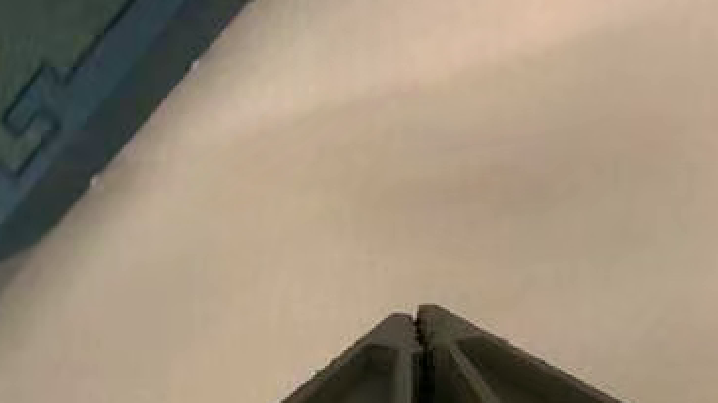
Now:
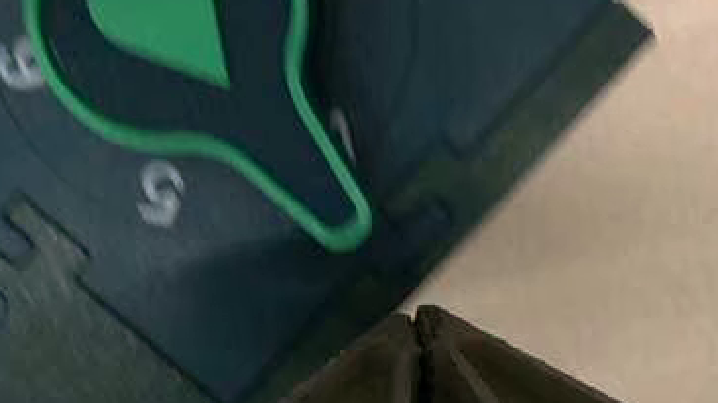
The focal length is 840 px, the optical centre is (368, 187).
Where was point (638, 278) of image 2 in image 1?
out of view
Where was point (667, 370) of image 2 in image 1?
[567, 56]
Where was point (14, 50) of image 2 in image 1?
out of view
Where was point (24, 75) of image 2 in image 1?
out of view
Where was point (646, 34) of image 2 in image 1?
out of view
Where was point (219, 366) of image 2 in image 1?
out of view
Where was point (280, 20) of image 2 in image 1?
out of view
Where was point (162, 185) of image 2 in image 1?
out of view
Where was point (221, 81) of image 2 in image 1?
out of view
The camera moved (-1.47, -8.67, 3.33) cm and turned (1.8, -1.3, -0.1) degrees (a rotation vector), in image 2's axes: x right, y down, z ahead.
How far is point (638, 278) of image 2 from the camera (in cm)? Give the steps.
In image 1: out of view, so can't triangulate
Depth ≈ 23.5 cm
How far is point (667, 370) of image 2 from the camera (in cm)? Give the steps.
In image 1: (567, 56)
Lens distortion: small
Corrected for the turn = (567, 56) rotated by (-1.8, 1.3, 0.1) degrees = (587, 83)
Disparity in y = 83 − 370 = -287 px
Pixels from centre = 83 − 187 = -104 px
Depth = (focal length × move down − pixels from centre × move ahead) ÷ disparity = (840 × (-8.67) − (-104) × 3.33) ÷ (-287) = (-7282.8 − (-346.32)) ÷ (-287) = -6936.48 ÷ (-287) = 24.2 cm
